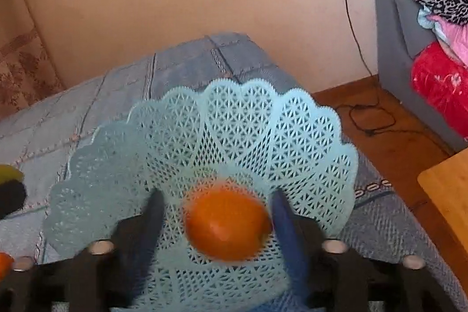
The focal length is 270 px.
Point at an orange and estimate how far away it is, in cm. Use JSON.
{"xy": [227, 224], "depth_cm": 9.8}
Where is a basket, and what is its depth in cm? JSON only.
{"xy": [218, 124], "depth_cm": 26.0}
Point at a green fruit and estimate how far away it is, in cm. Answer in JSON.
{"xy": [1, 176], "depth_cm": 12.6}
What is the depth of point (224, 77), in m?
0.39
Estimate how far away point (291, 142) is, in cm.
21.2
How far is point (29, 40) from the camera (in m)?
1.02
